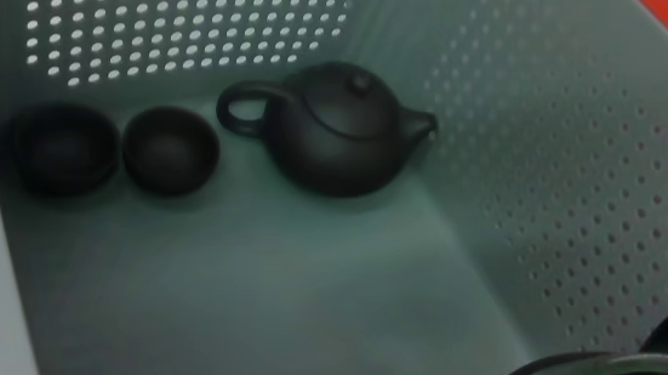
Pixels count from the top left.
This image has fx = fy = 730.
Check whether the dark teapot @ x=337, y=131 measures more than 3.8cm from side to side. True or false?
true
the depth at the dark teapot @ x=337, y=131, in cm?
Its depth is about 37cm.
